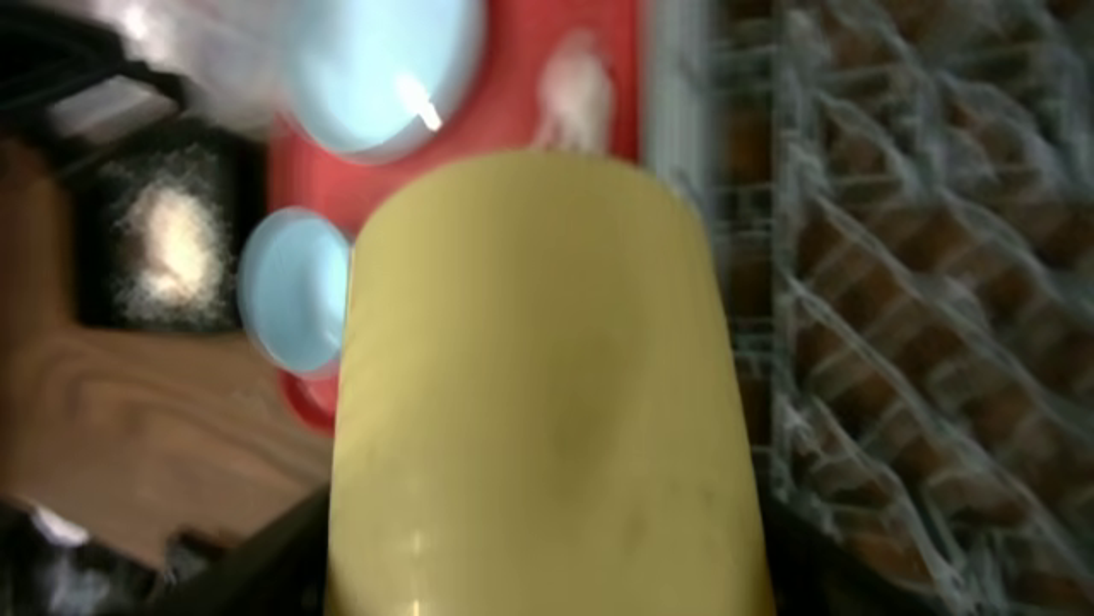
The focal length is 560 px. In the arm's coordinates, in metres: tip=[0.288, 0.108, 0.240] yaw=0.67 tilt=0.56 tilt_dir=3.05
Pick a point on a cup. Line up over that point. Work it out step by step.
Cup: pixel (539, 377)
Spot straight below the gripper: (540, 510)
Offset right in the image ≈ 0.010 m
Offset up in the image ≈ 0.027 m
Image right, in the arm's axes = (cos(yaw), sin(yaw)) = (cos(0.67), sin(0.67)) = (0.784, 0.621)
Image up, in the arm's axes = (-sin(yaw), cos(yaw)) = (-0.621, 0.784)
Move = offset right · image right + offset up · image up = 0.010 · (0.784, 0.621) + 0.027 · (-0.621, 0.784) = (-0.009, 0.027) m
New position = tip + move = (0.288, 0.108) + (-0.009, 0.027) = (0.279, 0.135) m
Distance to move = √((-0.009)² + 0.027²) = 0.028 m
Lined up before the move (within 0.02 m)? 0.028 ≥ 0.02, so no
